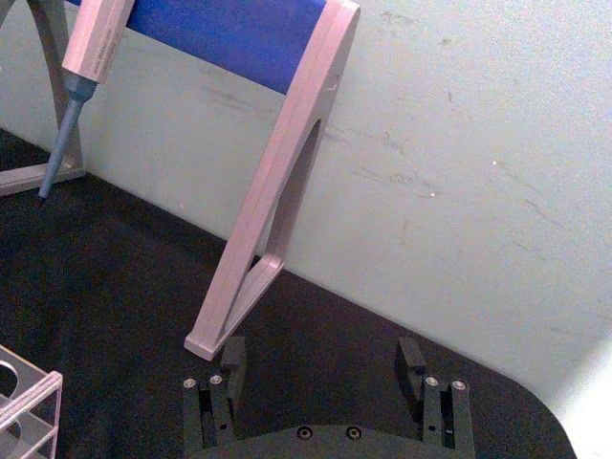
Am I right that the spot at pixel (275, 241) is closer to the camera than the spot at pixel (269, 171), or not? (Y/N) -> N
Give the depth of the spot at pixel (168, 363) relative to the camera. In mm, please. Number only. -> 284
Depth-wise, the spot at pixel (255, 220) or the spot at pixel (497, 31): which comes first? -> spot at pixel (255, 220)
